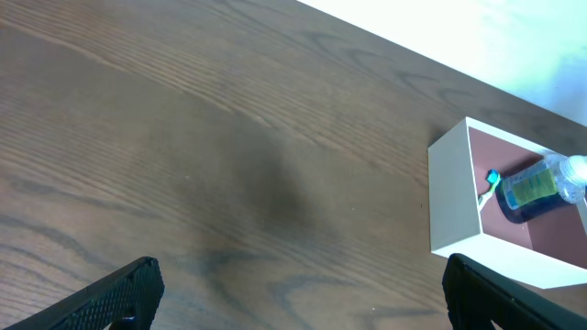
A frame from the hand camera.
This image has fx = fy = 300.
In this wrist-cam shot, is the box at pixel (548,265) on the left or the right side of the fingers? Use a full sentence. To line up with the box at pixel (548,265), the gripper must shift right.
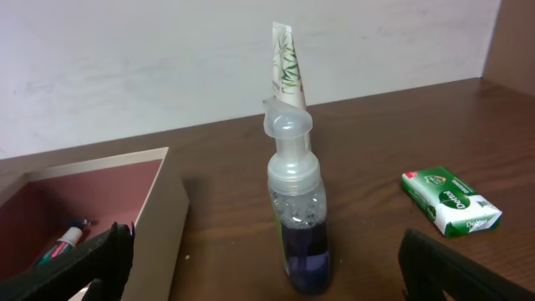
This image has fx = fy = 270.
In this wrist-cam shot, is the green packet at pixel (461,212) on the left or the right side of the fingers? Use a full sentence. To line up with the green packet at pixel (461,212), the gripper must shift right.
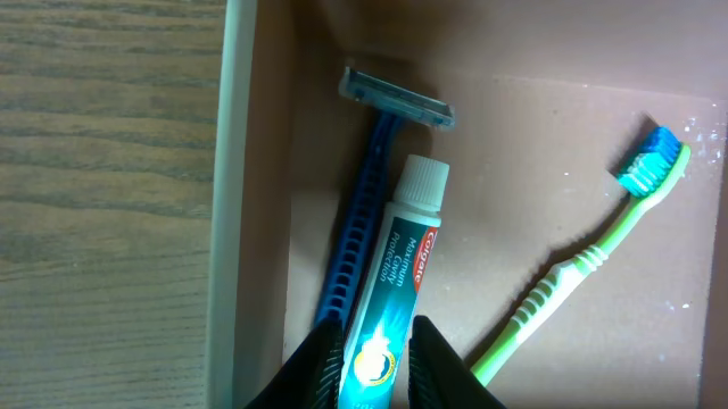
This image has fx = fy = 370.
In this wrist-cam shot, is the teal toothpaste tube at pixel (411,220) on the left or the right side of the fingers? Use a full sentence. To line up with the teal toothpaste tube at pixel (411,220), the gripper must shift right.
